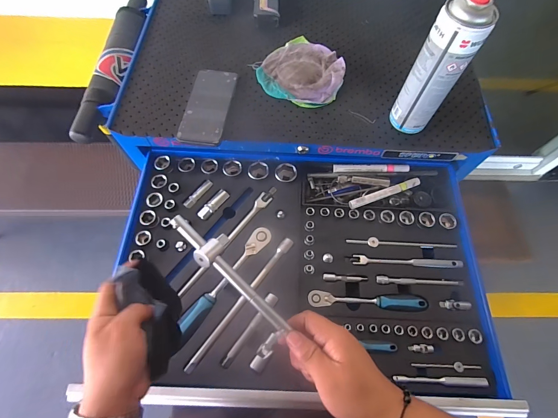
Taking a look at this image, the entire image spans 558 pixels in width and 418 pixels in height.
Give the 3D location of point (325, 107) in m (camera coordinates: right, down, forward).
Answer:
(0.086, -0.185, 0.522)

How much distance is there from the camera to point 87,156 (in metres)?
1.17

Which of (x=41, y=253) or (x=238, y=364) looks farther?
(x=41, y=253)

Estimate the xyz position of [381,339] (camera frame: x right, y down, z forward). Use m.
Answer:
(0.154, 0.196, 0.438)

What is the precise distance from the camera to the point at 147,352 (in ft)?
1.07

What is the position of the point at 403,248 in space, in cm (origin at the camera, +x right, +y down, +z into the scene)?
(21.9, 6.9, 50.9)

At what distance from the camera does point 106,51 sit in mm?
588

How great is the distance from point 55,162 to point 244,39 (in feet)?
3.17

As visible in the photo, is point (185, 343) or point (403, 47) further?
point (403, 47)

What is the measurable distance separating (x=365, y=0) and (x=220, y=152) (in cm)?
48.6

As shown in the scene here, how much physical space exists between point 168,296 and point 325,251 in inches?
10.10

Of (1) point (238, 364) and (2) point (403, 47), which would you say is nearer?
(1) point (238, 364)

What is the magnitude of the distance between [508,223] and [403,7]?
1.33 m

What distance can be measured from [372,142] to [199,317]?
1.320ft

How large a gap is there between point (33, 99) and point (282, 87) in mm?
1759

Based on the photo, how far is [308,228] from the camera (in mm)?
509

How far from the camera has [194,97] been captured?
518 millimetres

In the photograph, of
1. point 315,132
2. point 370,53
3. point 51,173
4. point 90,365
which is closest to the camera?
point 90,365

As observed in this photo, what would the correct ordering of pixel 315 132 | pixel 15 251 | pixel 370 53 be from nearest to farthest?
pixel 315 132 → pixel 370 53 → pixel 15 251

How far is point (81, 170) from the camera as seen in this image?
1.20 metres

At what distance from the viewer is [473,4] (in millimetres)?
323

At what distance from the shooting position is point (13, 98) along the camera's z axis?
151.5 cm

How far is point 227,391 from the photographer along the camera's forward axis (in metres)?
0.39
